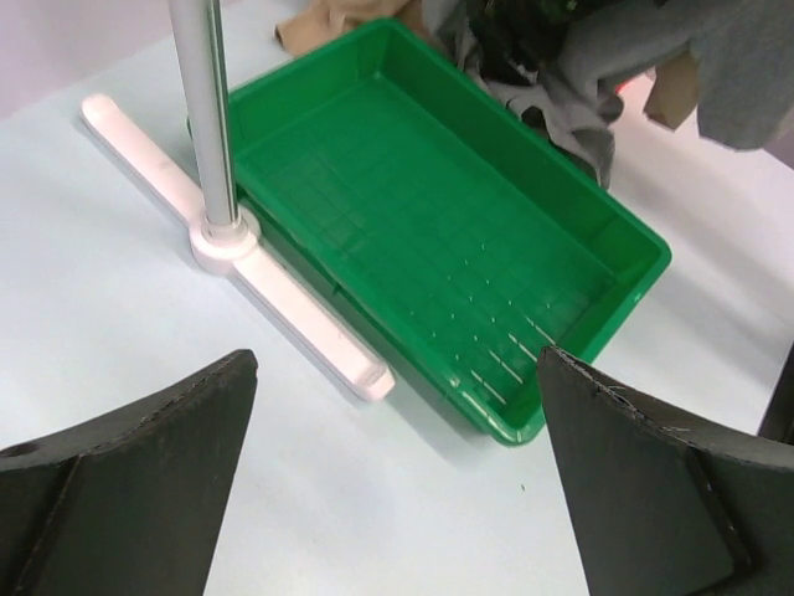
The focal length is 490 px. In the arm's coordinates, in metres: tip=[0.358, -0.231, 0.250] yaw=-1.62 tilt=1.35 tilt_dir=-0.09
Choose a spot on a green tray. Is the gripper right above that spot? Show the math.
Green tray: pixel (475, 247)
Going straight down, the gripper lands at: (347, 454)
Offset right in the picture ≈ 0.113 m
Offset up in the picture ≈ 0.193 m
Picture right, in the arm's axes = (cos(yaw), sin(yaw)) = (cos(-1.62), sin(-1.62)) = (-0.049, -0.999)
Picture up, in the arm's axes = (-sin(yaw), cos(yaw)) = (0.999, -0.049)
Move = offset right × picture right + offset up × picture up = 0.113 × (-0.049, -0.999) + 0.193 × (0.999, -0.049) = (0.187, -0.122) m
Goal = tip + move = (0.358, -0.231) + (0.187, -0.122) = (0.545, -0.353) m
Length of the move = √(0.187² + (-0.122)²) = 0.223 m
Lined up (within 0.02 m)? 0.223 ≥ 0.02, so no
